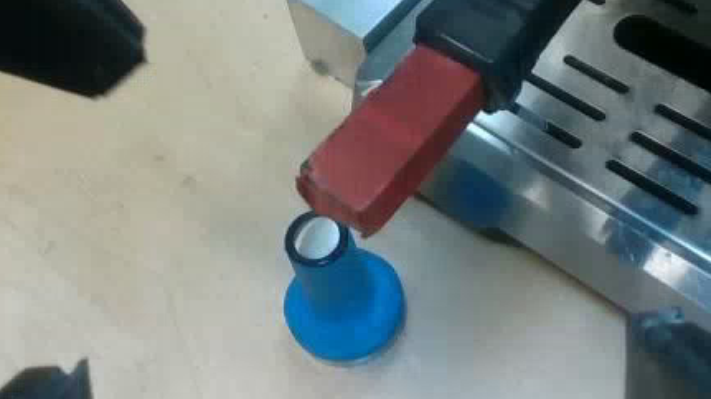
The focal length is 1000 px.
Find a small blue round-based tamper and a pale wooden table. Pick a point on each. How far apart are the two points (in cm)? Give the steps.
Small blue round-based tamper: at (343, 297), depth ≈ 39.3 cm
Pale wooden table: at (117, 267), depth ≈ 46.5 cm
Difference across the image ≈ 10.3 cm
Depth difference = 46.5 - 39.3 = 7.2 cm
Straight-line distance = √(difference across the image² + depth difference²) = √(10.3² + 7.2²) = 12.6 cm
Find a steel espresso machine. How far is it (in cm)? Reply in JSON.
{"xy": [678, 243], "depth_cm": 36.1}
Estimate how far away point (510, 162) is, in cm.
39.2
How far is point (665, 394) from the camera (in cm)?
10.1
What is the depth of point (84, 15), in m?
0.255
